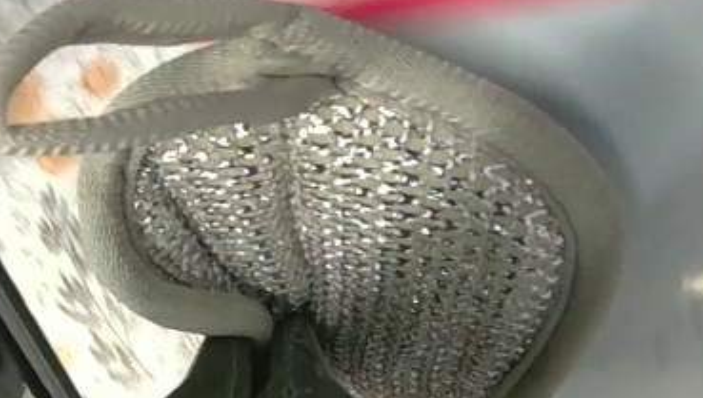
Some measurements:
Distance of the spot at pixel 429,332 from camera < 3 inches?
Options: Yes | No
No
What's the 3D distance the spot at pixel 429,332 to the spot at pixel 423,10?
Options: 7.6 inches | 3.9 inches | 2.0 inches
2.0 inches
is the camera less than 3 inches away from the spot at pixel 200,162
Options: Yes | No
No
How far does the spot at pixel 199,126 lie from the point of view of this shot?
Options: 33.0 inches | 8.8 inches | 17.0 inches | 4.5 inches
4.5 inches
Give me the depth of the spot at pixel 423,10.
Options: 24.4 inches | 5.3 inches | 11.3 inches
5.3 inches
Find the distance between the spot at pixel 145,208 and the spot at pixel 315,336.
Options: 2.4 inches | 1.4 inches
1.4 inches
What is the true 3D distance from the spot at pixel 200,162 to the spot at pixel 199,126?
0.3 inches
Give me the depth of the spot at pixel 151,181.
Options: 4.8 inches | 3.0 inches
4.8 inches
